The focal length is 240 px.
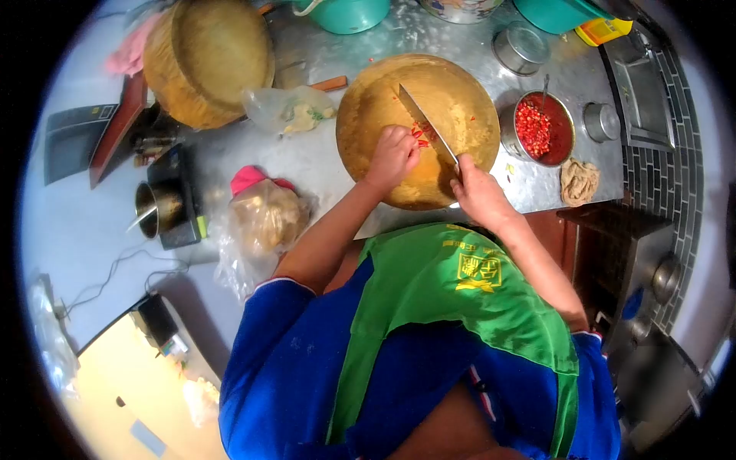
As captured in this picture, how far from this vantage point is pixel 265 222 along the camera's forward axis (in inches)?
20.77

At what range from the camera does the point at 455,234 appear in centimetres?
33.7

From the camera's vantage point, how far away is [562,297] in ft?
0.96

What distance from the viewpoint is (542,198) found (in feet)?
1.83

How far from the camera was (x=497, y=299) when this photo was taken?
22.7 centimetres

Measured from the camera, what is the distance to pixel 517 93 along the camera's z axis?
1.560 feet

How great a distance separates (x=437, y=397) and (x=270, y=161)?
2.159 ft

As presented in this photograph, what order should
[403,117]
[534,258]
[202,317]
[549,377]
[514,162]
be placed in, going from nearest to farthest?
[549,377], [534,258], [403,117], [514,162], [202,317]

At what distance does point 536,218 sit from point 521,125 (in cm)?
112.7

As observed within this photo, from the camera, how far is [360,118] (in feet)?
1.54

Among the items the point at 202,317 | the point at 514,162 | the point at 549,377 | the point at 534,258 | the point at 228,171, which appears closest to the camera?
the point at 549,377

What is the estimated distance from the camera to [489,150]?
0.46 metres

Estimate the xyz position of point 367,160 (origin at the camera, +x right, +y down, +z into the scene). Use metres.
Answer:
(-0.036, -0.162, 0.496)

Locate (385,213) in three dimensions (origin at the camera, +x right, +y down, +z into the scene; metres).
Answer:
(0.002, -0.057, 0.616)

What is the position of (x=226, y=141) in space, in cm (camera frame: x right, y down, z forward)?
(-48.7, -29.0, 56.7)

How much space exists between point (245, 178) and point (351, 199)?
342mm

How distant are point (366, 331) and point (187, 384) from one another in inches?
51.23

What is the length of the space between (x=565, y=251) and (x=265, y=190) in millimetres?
1957

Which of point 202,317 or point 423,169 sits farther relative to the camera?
point 202,317

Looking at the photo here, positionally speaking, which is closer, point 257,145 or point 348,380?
point 348,380

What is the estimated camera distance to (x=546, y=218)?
4.481ft

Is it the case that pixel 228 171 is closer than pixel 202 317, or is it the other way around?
pixel 228 171

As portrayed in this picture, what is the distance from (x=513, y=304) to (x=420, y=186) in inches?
13.69
